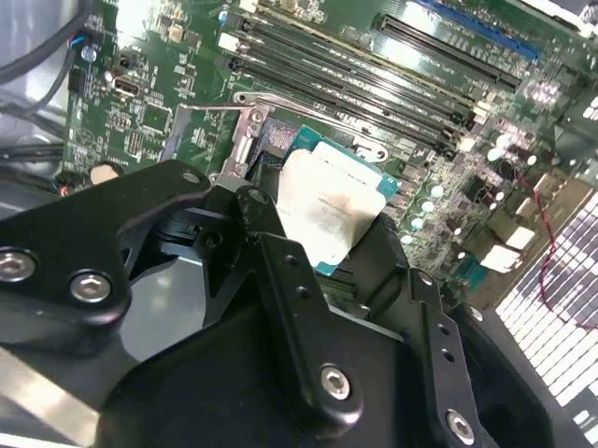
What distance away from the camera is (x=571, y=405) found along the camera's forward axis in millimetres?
408

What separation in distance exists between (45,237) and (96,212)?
1.3cm

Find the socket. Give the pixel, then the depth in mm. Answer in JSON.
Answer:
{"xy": [276, 138], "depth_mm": 230}

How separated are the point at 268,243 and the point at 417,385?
0.151ft

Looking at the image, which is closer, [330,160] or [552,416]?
[552,416]

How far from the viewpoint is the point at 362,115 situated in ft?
0.74

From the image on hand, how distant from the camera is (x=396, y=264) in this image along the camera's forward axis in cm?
12.6

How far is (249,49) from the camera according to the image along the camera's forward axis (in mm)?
205

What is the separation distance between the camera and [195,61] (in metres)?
0.21

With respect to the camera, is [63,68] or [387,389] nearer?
[387,389]

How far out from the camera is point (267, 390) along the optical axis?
66mm

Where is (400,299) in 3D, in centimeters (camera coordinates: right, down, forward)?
(3.2, 2.5, 11.7)

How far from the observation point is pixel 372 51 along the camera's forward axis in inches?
8.26

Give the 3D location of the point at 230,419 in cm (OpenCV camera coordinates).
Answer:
(-1.1, 3.2, 5.9)

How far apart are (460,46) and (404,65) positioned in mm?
33

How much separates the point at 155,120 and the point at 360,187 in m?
0.15

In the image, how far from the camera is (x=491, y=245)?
248mm

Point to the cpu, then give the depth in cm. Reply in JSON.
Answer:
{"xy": [329, 210], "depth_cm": 14.4}

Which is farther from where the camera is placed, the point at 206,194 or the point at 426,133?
the point at 426,133
